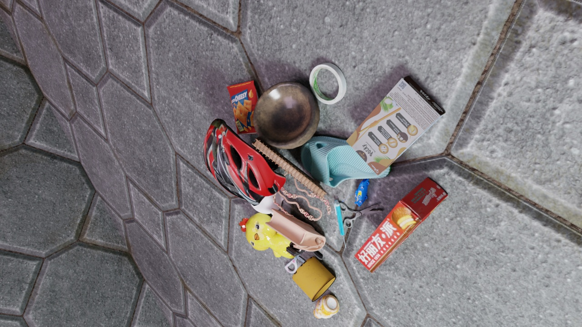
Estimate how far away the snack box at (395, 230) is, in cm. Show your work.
Edges: (438, 183), (360, 262)
Physical size across the view ≈ 24.3 cm
Size in the image = √((438 - 360)² + (262 - 183)²) = 111 px
Focal length ≈ 420 px
Depth = focal length × physical size / size in the image = 420 × 24.3 / 111 = 91.9 cm
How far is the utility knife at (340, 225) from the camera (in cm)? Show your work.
Edges: (336, 200), (344, 245)
Physical size across the view ≈ 12.4 cm
Size in the image = √((344 - 336)² + (245 - 200)²) = 46 px
Depth = focal length × physical size / size in the image = 420 × 12.4 / 46 = 113.2 cm
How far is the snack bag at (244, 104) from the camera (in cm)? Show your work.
Edges: (240, 82), (252, 133)
Physical size across the view ≈ 14.8 cm
Size in the image = √((252 - 240)² + (133 - 82)²) = 52 px
Depth = focal length × physical size / size in the image = 420 × 14.8 / 52 = 119.5 cm
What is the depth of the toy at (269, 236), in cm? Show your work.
Edges: (254, 214), (290, 258)
Physical size across the view ≈ 18.4 cm
Size in the image = √((290 - 254)² + (258 - 214)²) = 57 px
Depth = focal length × physical size / size in the image = 420 × 18.4 / 57 = 135.6 cm
